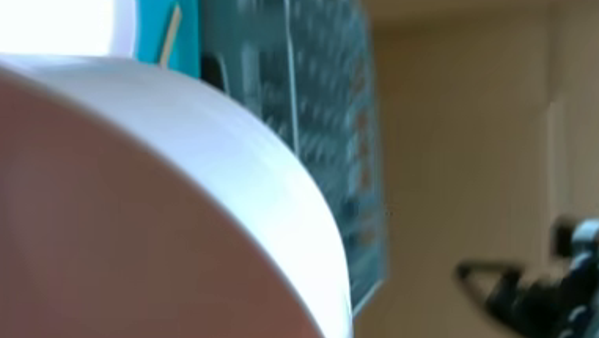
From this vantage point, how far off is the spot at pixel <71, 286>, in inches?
5.5
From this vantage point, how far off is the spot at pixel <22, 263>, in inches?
5.4
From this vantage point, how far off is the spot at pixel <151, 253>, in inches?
5.3
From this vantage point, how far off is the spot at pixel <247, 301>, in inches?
5.0
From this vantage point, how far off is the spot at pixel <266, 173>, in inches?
3.6
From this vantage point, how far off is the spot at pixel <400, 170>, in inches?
42.4
